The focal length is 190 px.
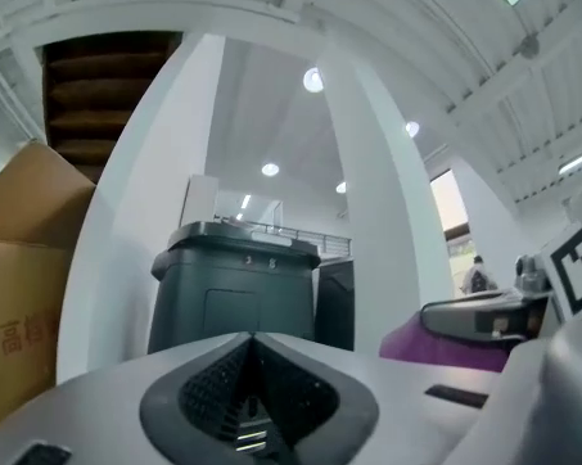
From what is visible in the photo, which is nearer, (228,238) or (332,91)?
(228,238)

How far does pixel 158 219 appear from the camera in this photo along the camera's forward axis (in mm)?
821

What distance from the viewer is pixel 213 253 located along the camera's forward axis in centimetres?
50.5

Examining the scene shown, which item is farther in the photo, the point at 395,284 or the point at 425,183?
the point at 425,183

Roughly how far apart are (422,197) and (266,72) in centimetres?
258.9

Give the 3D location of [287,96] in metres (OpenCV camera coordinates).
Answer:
(0.012, -1.910, 2.460)

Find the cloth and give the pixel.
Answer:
[436,346]

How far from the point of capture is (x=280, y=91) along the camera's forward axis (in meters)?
2.39

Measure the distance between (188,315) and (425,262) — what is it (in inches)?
25.20

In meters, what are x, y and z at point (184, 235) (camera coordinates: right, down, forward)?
(-0.282, 0.007, 0.465)

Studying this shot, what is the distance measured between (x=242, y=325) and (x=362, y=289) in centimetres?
40.5

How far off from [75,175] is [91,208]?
114 mm

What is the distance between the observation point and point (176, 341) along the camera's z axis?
389 millimetres

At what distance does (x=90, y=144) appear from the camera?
1.18m

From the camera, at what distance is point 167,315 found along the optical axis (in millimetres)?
414

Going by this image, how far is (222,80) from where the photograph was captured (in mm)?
2158

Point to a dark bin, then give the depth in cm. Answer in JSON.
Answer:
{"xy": [242, 289], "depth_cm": 51.2}

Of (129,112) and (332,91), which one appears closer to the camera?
(332,91)

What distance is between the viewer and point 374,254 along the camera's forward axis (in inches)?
24.32
